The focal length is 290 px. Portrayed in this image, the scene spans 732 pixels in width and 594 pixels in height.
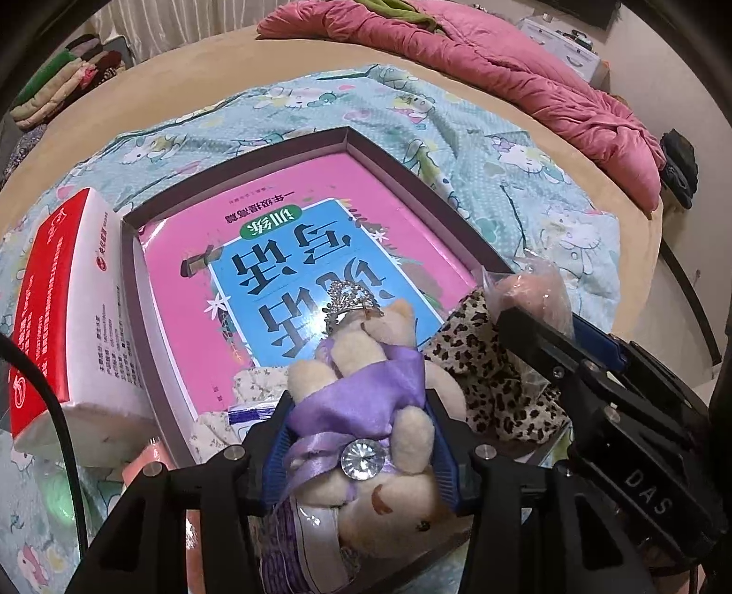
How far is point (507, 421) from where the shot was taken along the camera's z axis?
5.11 inches

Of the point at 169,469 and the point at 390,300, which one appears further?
the point at 390,300

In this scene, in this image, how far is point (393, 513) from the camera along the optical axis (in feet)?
0.24

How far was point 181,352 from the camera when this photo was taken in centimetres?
15.2

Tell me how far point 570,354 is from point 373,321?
8.7 centimetres

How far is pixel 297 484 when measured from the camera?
80 mm

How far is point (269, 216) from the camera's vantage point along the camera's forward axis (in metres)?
0.21

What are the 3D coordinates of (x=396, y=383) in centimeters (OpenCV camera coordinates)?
(1.0, 2.8, 9.2)

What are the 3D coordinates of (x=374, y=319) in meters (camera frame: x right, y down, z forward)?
(0.004, 0.010, 0.131)

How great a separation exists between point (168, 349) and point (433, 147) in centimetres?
32.1

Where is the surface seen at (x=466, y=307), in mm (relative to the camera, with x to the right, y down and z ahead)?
(58, 5, 158)

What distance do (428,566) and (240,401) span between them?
12.8 centimetres

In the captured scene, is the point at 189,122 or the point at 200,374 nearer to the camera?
the point at 200,374

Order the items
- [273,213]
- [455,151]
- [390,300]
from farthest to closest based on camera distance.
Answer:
[455,151] → [273,213] → [390,300]

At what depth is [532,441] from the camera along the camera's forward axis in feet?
0.41

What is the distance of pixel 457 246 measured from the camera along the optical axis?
0.21m

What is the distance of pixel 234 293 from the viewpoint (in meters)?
0.18

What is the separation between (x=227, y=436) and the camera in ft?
0.37

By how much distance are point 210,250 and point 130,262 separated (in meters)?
0.07

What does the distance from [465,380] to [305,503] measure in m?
0.10

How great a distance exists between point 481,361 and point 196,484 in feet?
0.47

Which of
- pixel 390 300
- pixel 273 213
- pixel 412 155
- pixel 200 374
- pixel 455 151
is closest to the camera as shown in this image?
pixel 200 374

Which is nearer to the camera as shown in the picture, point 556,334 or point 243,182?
point 556,334
